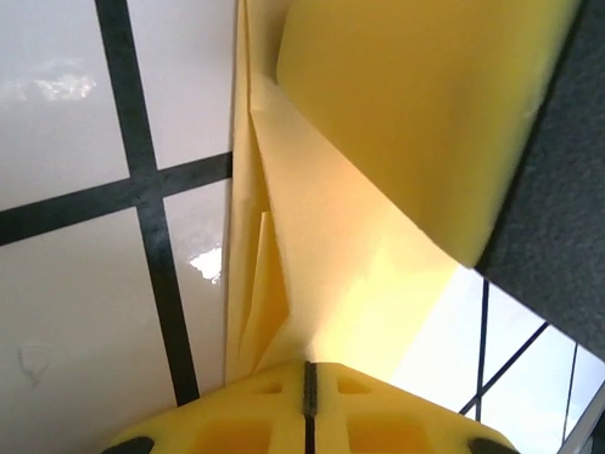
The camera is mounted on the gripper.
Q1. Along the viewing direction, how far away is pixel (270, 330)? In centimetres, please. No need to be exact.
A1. 9 centimetres

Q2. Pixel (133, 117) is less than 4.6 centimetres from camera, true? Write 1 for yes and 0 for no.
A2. 0

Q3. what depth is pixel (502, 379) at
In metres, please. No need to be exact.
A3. 0.18 metres

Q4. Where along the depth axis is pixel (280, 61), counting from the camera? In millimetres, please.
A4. 71 millimetres

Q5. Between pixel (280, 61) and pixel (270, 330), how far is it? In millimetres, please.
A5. 47 millimetres

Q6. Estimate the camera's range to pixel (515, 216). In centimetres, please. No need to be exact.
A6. 5 centimetres

